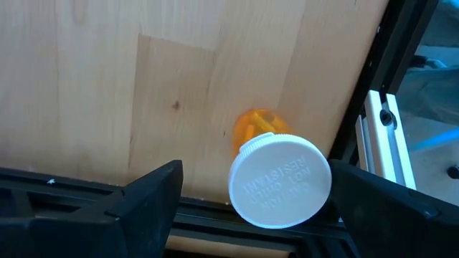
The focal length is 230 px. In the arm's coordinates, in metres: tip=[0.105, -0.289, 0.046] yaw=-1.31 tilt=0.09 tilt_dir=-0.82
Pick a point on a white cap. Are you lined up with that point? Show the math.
White cap: pixel (280, 179)
Where the gripper would land: (253, 171)
Gap right in the image ≈ 0.009 m
Gap up in the image ≈ 0.003 m
Image right, in the arm's axes = (cos(yaw), sin(yaw)) = (cos(-1.31), sin(-1.31)) = (0.258, -0.966)
Image up, in the arm's axes = (-sin(yaw), cos(yaw)) = (0.966, 0.258)
Move = gap right × image right + gap up × image up = 0.009 × (0.258, -0.966) + 0.003 × (0.966, 0.258) = (0.005, -0.008) m
Target = tip + move = (0.105, -0.289) + (0.005, -0.008) = (0.110, -0.297) m
Length of the move = √(0.005² + (-0.008)²) = 0.009 m
Lined up (within 0.02 m)? 0.009 < 0.02, so yes
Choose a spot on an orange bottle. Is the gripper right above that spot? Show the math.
Orange bottle: pixel (259, 121)
Where the gripper would land: (253, 171)
Gap right in the image ≈ 0.012 m
Gap up in the image ≈ 0.010 m
Image right, in the arm's axes = (cos(yaw), sin(yaw)) = (cos(-1.31), sin(-1.31)) = (0.258, -0.966)
Image up, in the arm's axes = (-sin(yaw), cos(yaw)) = (0.966, 0.258)
Move = gap right × image right + gap up × image up = 0.012 × (0.258, -0.966) + 0.010 × (0.966, 0.258) = (0.013, -0.009) m
Target = tip + move = (0.105, -0.289) + (0.013, -0.009) = (0.118, -0.298) m
Length of the move = √(0.013² + (-0.009)²) = 0.016 m
Lined up (within 0.02 m)? 0.016 < 0.02, so yes
